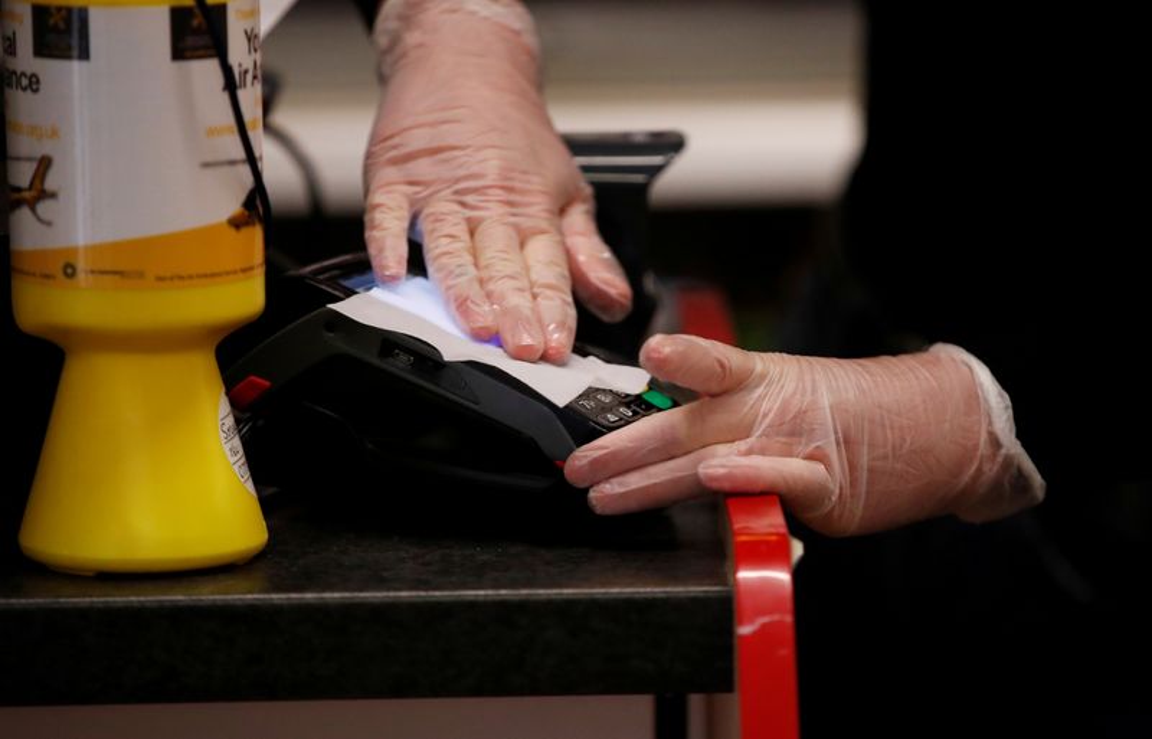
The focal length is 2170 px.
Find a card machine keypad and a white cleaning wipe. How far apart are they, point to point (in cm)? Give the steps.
Card machine keypad: at (618, 406), depth ≈ 103.7 cm
White cleaning wipe: at (457, 346), depth ≈ 103.1 cm
Gap across the image ≈ 8.2 cm
Depth gap = 103.7 − 103.1 = 0.6 cm
Distance = √(gap across the image² + depth gap²) = √(8.2² + 0.6²) = 8.2 cm
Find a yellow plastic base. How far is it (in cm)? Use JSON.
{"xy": [137, 445], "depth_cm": 95.2}
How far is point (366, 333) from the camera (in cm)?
101.5
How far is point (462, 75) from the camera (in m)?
1.302
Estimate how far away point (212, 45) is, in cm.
92.0
